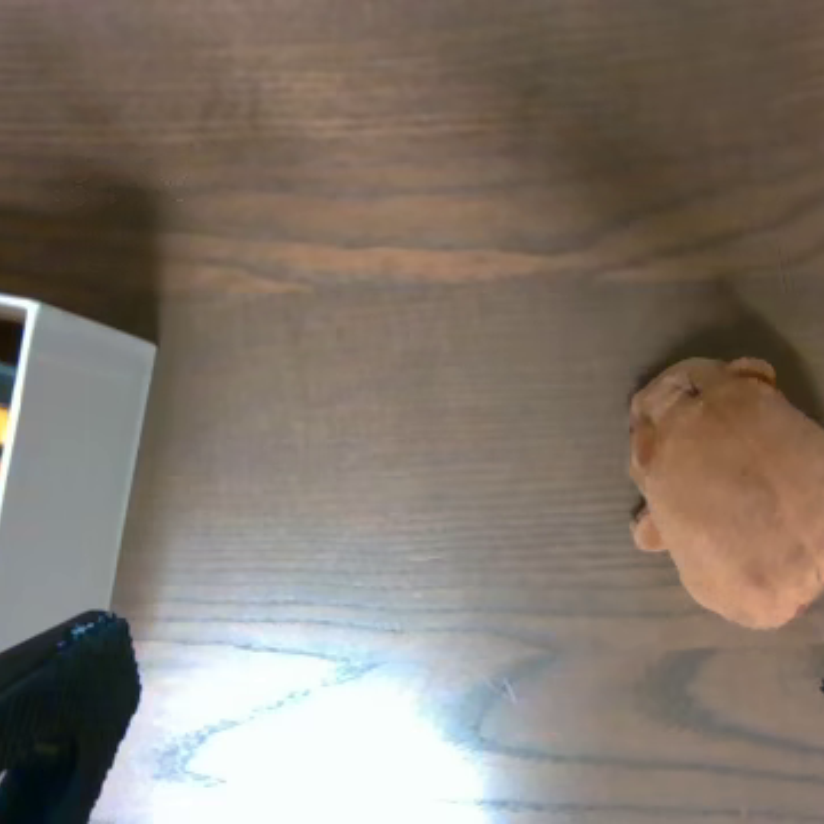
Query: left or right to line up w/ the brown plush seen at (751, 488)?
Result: right
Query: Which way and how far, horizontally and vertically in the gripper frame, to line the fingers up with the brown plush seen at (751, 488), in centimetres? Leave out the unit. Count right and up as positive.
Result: 10.3, -7.3
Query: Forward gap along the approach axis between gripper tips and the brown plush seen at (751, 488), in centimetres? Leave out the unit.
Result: 17.3
